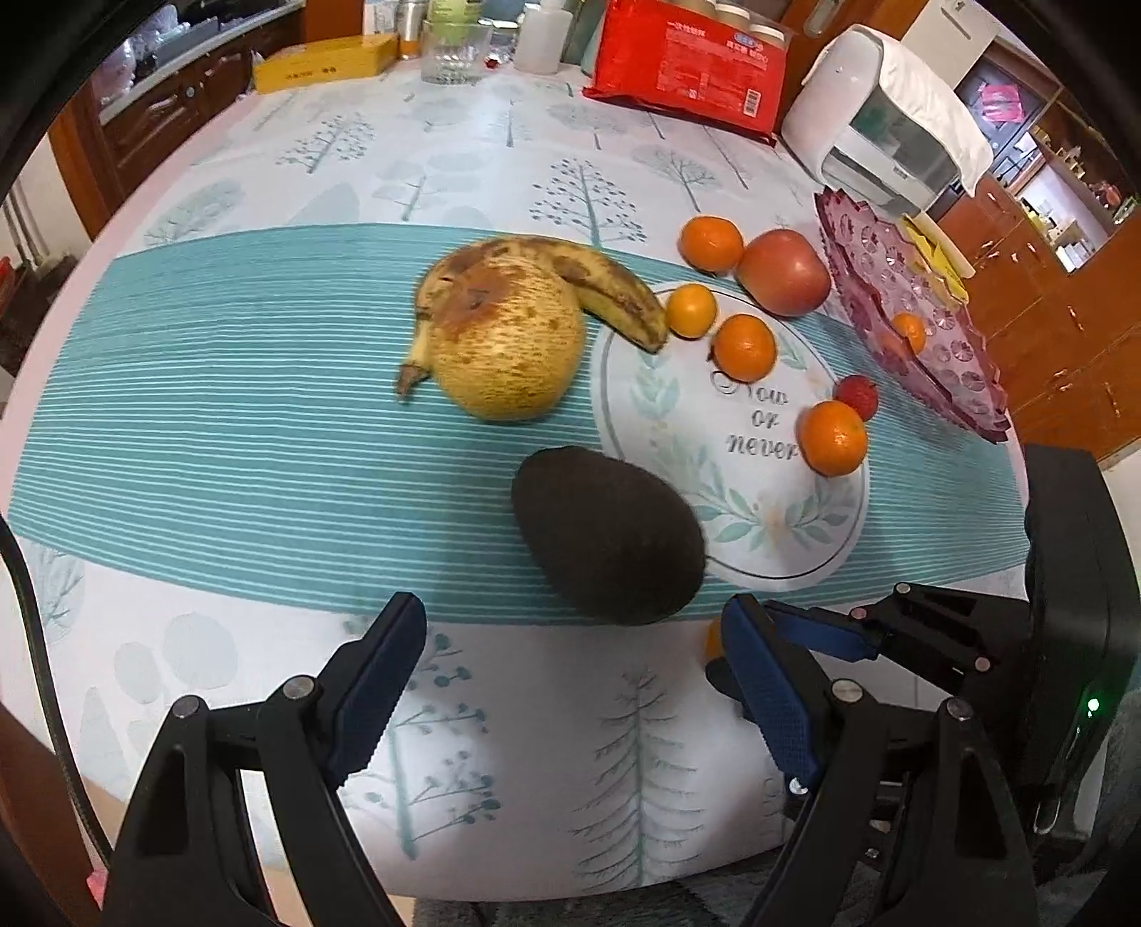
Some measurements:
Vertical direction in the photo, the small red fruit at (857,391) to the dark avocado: down.
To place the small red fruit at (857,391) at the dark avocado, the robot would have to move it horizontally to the left in the image.
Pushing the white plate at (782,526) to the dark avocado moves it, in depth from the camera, closer
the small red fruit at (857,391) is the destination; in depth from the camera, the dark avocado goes farther
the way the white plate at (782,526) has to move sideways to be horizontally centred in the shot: left.
